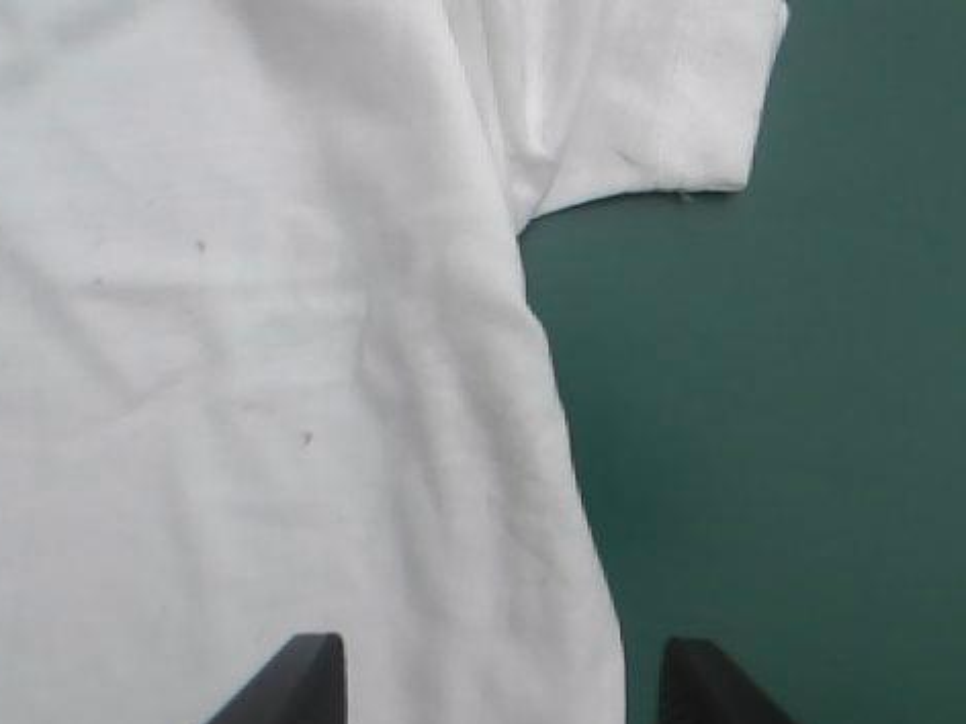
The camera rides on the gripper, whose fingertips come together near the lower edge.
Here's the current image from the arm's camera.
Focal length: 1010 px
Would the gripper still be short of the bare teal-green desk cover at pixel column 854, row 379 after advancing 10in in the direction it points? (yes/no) No
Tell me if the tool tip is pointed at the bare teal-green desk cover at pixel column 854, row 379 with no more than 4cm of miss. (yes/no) No
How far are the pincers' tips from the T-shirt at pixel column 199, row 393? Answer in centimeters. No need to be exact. 16cm
